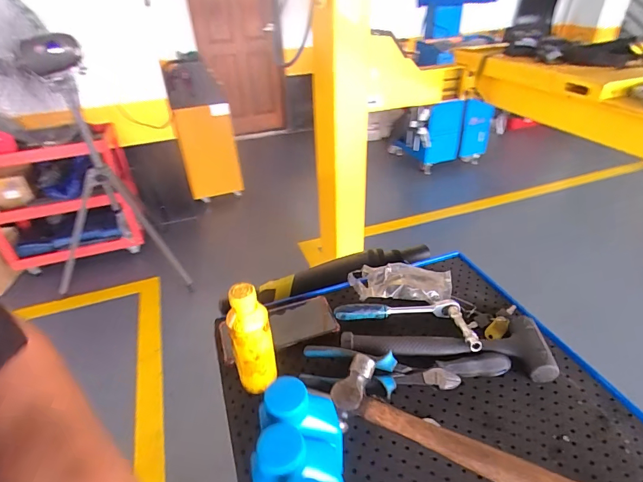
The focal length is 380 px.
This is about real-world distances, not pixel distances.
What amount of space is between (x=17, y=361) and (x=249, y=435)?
25.8cm

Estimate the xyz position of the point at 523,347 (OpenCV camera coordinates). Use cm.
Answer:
(27.0, 14.4, 50.7)

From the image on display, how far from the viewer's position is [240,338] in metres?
0.443

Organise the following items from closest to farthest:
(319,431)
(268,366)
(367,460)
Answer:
1. (319,431)
2. (367,460)
3. (268,366)

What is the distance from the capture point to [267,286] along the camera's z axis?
70.8 centimetres

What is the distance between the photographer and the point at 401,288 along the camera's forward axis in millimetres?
616

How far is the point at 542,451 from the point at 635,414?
13.5 centimetres

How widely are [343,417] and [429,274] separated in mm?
307

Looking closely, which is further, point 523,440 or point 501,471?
point 523,440

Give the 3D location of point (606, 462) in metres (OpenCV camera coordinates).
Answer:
(0.311, 0.243, 0.415)

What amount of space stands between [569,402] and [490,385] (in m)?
0.091

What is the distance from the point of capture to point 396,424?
16.45 inches

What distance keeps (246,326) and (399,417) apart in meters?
0.198

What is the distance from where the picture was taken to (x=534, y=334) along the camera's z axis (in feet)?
1.692

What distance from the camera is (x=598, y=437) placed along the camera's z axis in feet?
1.425

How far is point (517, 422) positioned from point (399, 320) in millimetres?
198

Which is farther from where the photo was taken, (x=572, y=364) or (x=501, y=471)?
(x=572, y=364)

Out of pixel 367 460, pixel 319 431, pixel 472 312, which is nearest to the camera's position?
pixel 319 431

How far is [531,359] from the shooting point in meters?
0.492

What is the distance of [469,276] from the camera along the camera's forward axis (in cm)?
64.3

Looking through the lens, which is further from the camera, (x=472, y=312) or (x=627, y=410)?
(x=472, y=312)

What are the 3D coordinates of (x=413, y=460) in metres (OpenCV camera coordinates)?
(0.103, 0.246, 0.424)

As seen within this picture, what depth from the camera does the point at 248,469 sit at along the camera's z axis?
42.5 centimetres
